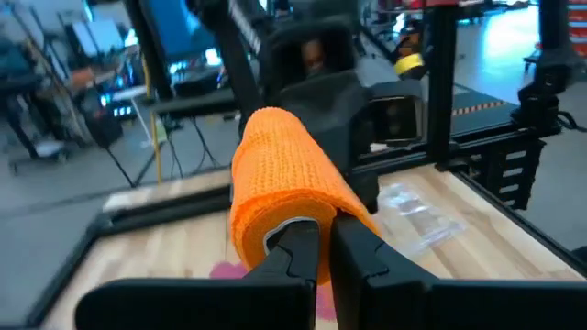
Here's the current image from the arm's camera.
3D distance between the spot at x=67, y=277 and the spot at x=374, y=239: 620 mm
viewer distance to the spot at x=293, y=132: 139 mm
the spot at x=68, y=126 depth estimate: 3739 mm
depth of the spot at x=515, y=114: 672 mm
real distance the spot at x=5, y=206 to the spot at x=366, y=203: 3861 mm
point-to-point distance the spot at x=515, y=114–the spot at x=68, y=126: 4594 mm
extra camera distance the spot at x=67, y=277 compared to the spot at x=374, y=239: 430 mm
